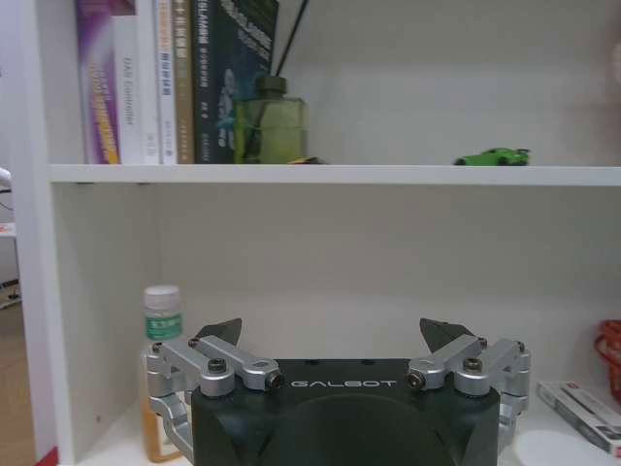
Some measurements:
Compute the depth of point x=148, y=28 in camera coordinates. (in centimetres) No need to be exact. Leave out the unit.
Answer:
42
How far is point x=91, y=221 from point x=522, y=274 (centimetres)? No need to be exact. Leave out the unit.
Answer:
64
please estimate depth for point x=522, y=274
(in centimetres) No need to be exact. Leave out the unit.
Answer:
62
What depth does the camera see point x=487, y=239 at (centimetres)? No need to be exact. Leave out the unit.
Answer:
62
